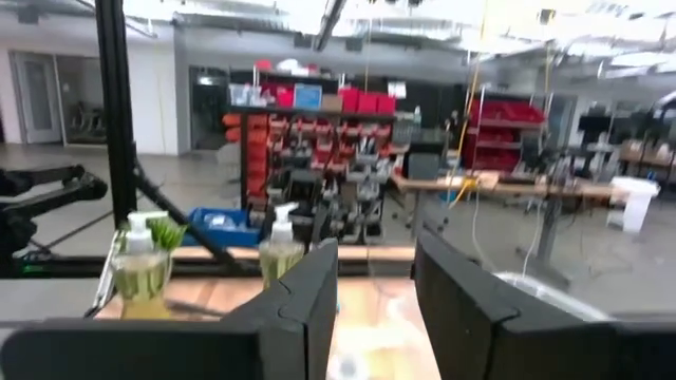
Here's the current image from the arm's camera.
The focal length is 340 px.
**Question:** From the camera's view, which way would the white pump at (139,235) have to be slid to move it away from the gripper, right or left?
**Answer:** Left.

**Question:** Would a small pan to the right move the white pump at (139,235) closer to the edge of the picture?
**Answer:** Yes.

